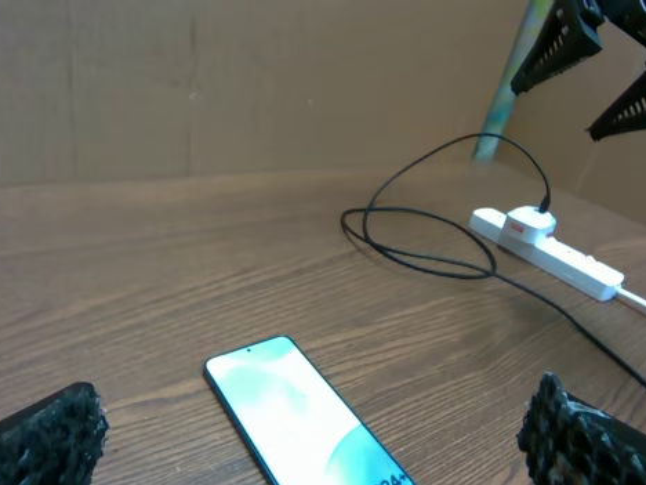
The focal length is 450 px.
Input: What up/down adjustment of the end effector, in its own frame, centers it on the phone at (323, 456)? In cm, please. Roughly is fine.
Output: down: 17
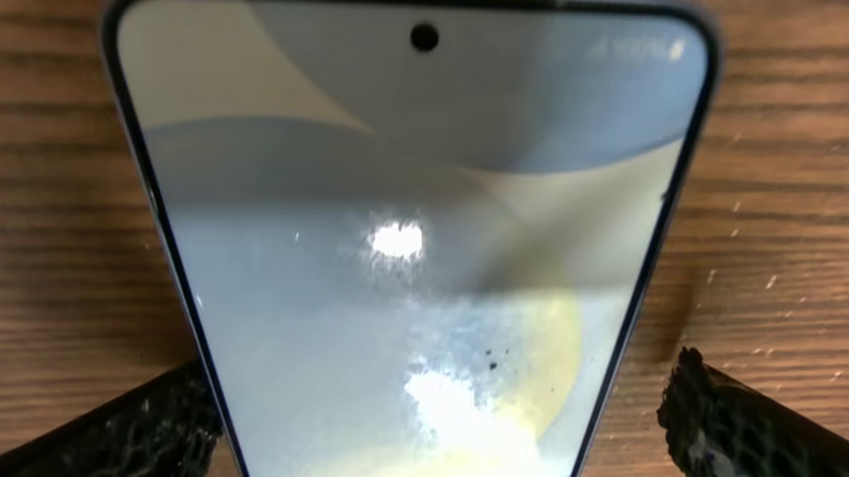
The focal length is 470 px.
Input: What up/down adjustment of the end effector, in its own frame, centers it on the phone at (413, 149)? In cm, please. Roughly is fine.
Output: up: 5
